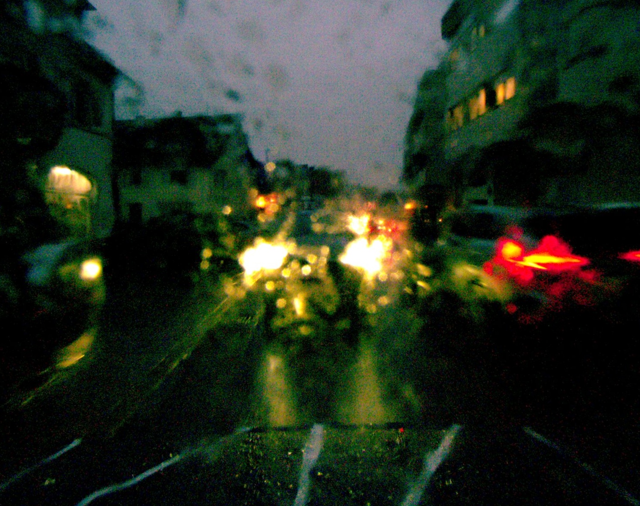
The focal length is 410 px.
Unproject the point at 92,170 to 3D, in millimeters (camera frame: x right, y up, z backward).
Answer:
(-8630, 3136, -15191)

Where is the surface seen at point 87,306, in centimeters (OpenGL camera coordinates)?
(-160, -36, -283)

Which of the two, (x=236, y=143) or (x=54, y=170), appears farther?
(x=236, y=143)

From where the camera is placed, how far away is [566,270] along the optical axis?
11.3 feet

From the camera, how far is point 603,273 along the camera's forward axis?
328cm

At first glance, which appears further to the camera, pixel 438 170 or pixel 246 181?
pixel 246 181

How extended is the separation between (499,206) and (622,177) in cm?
703

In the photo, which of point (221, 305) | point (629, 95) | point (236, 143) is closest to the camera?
point (221, 305)

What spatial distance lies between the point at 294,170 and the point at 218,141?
2694 centimetres

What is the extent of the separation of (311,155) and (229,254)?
5.78 metres

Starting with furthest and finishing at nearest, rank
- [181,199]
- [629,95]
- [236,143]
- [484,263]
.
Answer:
[236,143] > [181,199] > [629,95] > [484,263]

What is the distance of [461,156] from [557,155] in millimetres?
5997

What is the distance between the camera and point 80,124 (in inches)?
591

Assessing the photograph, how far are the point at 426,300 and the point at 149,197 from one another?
29.8m

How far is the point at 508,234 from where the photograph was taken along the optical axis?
4335 millimetres

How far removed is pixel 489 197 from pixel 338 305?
13.6 m

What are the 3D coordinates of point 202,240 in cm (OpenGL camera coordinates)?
(-315, 34, -1085)

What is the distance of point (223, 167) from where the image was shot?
32740mm

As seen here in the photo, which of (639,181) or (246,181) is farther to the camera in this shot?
(246,181)

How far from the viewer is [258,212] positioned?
41.5 meters

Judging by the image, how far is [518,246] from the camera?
4099mm

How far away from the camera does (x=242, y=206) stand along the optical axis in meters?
36.9

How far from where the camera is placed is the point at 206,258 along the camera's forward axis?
35.5 feet
